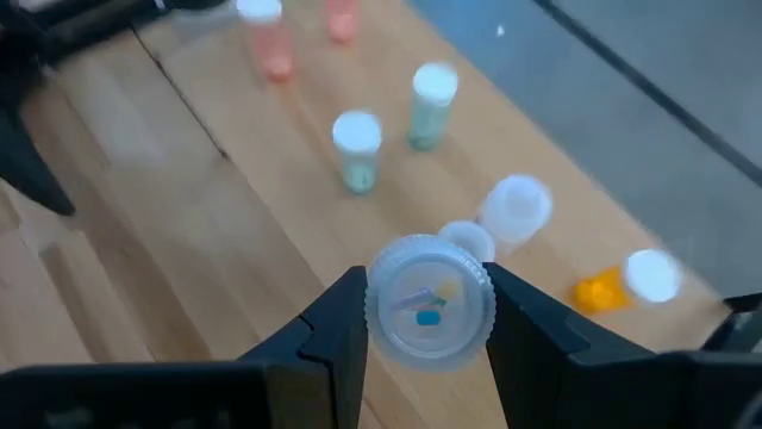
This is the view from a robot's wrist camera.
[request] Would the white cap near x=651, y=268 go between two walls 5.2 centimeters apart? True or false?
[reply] True
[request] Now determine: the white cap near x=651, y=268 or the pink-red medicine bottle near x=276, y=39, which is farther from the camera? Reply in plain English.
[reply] Ranking the white cap near x=651, y=268 and the pink-red medicine bottle near x=276, y=39 by depth, the farther comes out as the pink-red medicine bottle.
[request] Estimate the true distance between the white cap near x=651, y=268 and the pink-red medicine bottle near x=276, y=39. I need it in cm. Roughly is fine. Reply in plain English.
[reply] The real-world distance between the white cap near x=651, y=268 and the pink-red medicine bottle near x=276, y=39 is approximately 27 centimeters.
